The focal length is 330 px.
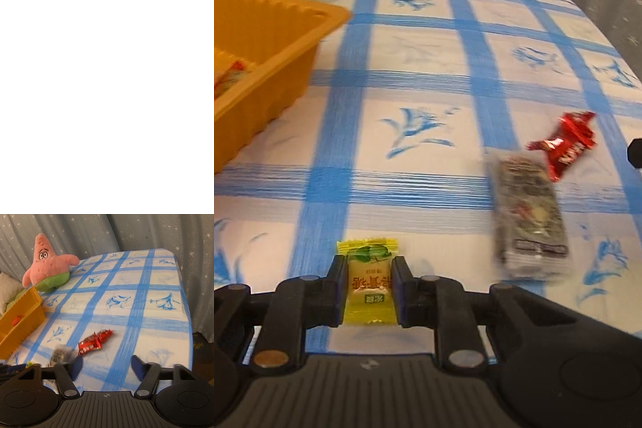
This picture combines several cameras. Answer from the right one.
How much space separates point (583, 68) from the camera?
31.2 centimetres

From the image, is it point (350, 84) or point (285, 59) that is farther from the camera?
point (350, 84)

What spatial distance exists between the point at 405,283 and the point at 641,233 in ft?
0.642

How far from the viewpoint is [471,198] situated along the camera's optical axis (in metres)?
0.208

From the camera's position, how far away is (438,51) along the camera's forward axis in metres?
0.288

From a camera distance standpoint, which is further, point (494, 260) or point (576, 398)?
point (494, 260)

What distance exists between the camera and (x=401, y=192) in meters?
0.205

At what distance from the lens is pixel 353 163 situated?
0.692 feet

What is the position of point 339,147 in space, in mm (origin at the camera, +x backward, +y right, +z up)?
(-216, -59, 45)

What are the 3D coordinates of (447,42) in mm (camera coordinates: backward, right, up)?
(-299, 25, 167)

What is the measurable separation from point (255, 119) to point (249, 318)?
0.159 metres

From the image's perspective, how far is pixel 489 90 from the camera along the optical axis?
0.268 m

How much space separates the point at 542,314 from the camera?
0.084 metres

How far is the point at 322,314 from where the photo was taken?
95 mm

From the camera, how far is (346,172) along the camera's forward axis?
0.207 metres

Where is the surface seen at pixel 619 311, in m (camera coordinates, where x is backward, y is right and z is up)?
(-0.178, 0.123, -0.063)

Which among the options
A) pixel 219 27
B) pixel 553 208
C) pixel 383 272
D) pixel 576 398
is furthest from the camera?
pixel 219 27

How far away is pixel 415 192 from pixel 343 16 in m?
0.130

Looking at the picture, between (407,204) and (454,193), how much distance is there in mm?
32

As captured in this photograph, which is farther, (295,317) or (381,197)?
(381,197)

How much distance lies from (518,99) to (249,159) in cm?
22.0

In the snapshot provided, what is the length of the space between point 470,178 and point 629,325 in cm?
14.5

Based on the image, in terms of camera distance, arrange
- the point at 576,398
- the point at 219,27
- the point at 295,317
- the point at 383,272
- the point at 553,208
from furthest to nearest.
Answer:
the point at 219,27 > the point at 553,208 > the point at 383,272 > the point at 295,317 > the point at 576,398
